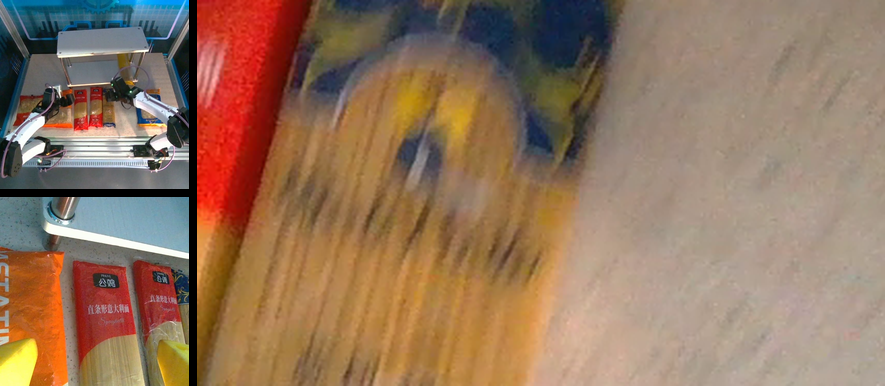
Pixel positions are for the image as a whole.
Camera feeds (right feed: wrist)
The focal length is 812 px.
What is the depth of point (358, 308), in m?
0.186
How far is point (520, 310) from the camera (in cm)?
19.0
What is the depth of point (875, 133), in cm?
21.0
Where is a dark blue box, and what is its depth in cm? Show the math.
Location: (406, 267)
Edges: (246, 234), (543, 316)
Span in the image = √((543 - 246)² + (316 - 234)²) = 308 px
Real span ≈ 7.4 cm
Depth = focal length × real span / span in the image = 812 × 7.4 / 308 = 19.5 cm
